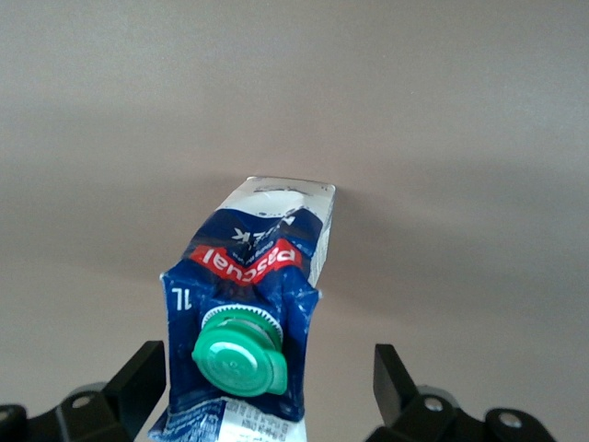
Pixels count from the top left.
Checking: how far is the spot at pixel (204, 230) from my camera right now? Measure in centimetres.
17.1
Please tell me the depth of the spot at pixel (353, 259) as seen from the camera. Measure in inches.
12.5
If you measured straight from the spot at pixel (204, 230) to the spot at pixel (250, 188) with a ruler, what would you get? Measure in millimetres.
80
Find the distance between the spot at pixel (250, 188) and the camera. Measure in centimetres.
24.5
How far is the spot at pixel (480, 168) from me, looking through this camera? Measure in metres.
0.281
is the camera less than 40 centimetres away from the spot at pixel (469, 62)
yes
